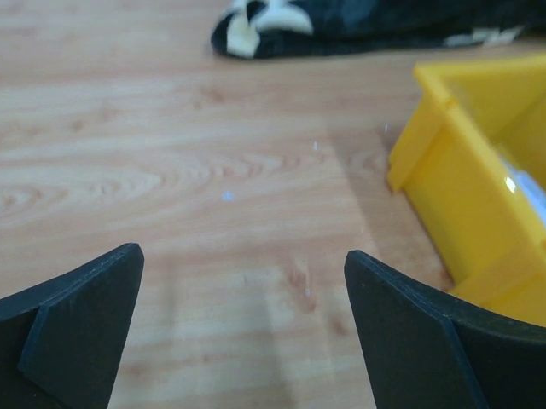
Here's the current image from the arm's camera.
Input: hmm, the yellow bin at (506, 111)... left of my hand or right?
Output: right
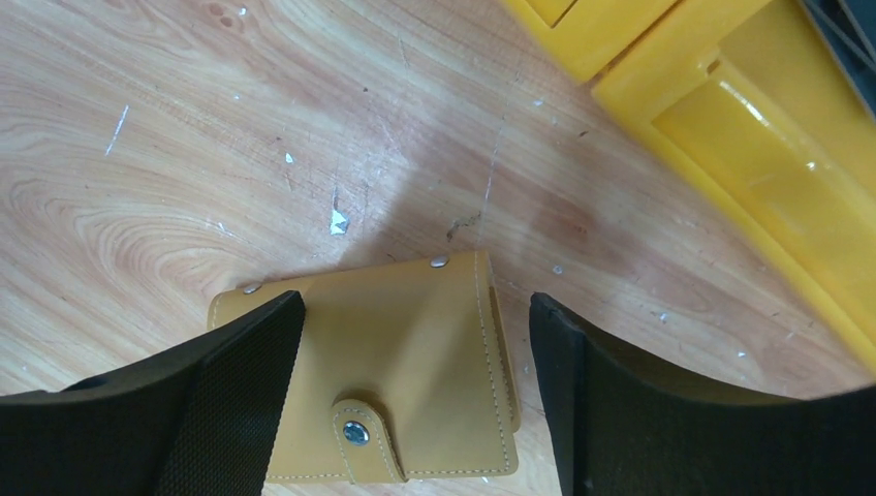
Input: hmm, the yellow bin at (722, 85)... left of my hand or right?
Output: right
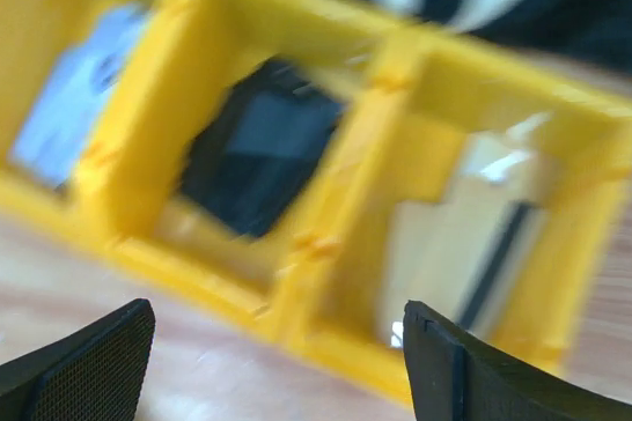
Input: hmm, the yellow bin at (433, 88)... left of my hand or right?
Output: right
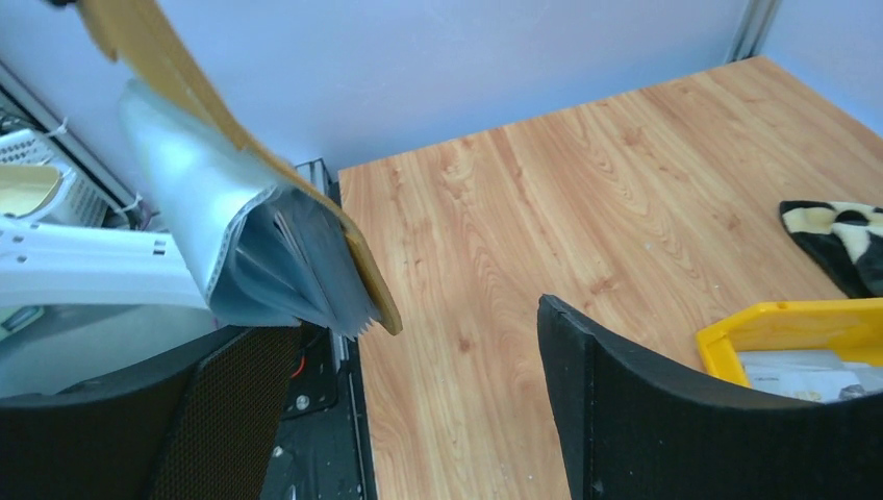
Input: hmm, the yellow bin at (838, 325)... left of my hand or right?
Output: right
